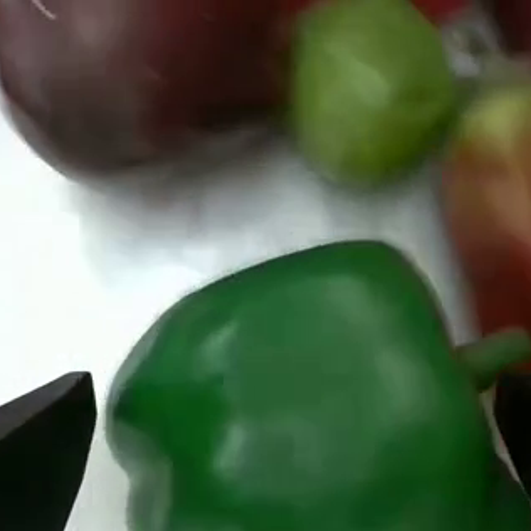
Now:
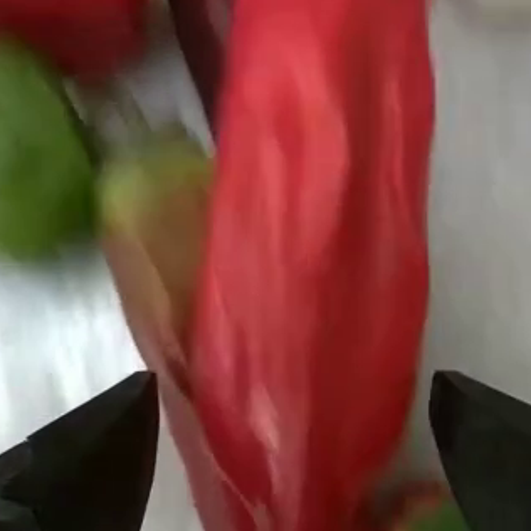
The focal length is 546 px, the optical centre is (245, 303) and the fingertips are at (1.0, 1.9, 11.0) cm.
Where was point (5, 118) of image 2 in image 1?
[405, 47]
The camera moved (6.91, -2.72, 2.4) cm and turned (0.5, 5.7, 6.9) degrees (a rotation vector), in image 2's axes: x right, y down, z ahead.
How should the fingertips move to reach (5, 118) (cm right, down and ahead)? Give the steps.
Same point in image 1: (405, 47)
Lens distortion: small
With the camera's turn undone = (405, 47) rotated by (-0.5, -5.7, -6.9) degrees = (317, 44)
Parallax in x = 317 − 5 = 312 px
Pixels from centre = 317 − 245 = 72 px
Depth = (focal length × move right − pixels from centre × move ahead) ÷ parallax = (546 × 6.91 − 72 × 2.4) ÷ 312 = (3772.86 − 172.8) ÷ 312 = 3600.06 ÷ 312 = 11.5 cm
Right of the camera = (x − centre x) × depth ÷ focal length = (5 − 245) × 11.5 ÷ 546 = -5.1 cm
Down from the camera = (y − centre y) × depth ÷ focal length = (118 − 303) × 11.5 ÷ 546 = -3.9 cm
Offset = (right, down, depth) − fingertips = (-5.1, -3.9, 11.5) − (1.0, 1.9, 11.0) = (-6.1, -5.8, 0.5) cm
Between the fingers? no
